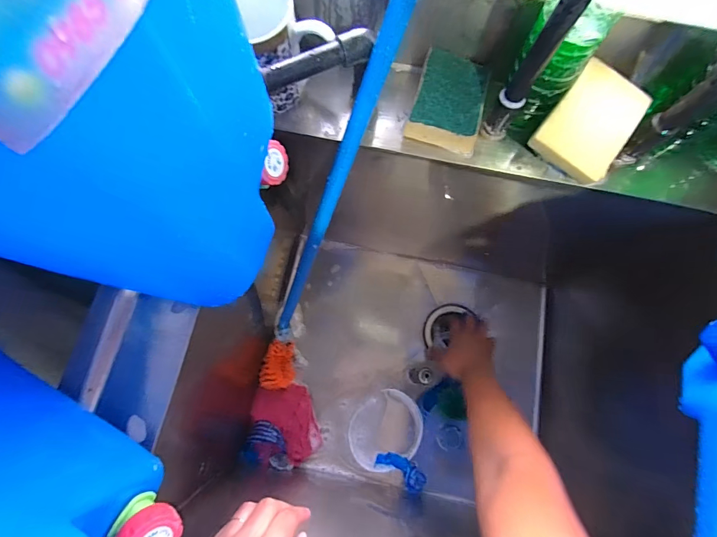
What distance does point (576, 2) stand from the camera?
0.830 feet

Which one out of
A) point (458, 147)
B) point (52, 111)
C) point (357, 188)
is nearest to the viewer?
point (52, 111)

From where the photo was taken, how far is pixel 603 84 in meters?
0.354

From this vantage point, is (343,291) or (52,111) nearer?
(52,111)

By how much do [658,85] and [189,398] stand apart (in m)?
0.756

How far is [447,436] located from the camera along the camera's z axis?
2.123 ft

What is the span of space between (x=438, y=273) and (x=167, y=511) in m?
0.589

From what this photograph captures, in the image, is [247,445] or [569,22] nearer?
[569,22]

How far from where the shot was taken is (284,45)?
13.29 inches

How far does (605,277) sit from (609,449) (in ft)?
1.005

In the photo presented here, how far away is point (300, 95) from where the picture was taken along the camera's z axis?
0.408 m

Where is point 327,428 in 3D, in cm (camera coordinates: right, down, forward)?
(-5.6, 29.1, 64.6)

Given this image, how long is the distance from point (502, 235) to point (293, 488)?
637 mm

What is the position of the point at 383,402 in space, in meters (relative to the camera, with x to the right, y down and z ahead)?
(0.047, 0.253, 0.669)

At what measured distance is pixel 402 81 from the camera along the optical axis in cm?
42.1

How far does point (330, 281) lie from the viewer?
719 millimetres

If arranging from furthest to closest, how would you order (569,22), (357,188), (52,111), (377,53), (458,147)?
(357,188)
(458,147)
(377,53)
(569,22)
(52,111)

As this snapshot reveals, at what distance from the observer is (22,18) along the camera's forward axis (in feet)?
0.288

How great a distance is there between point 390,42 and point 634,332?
23.54 inches

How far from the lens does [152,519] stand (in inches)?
9.63

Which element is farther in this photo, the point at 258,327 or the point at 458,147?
the point at 258,327

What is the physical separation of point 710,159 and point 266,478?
0.757m

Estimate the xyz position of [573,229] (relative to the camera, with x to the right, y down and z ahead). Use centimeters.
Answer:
(40.2, -7.2, 66.5)
